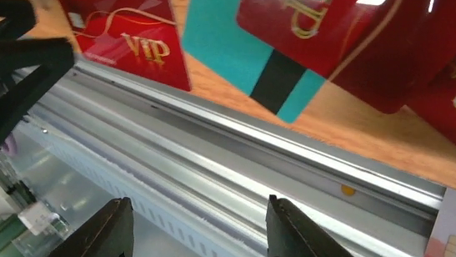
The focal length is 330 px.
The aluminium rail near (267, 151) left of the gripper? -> No.
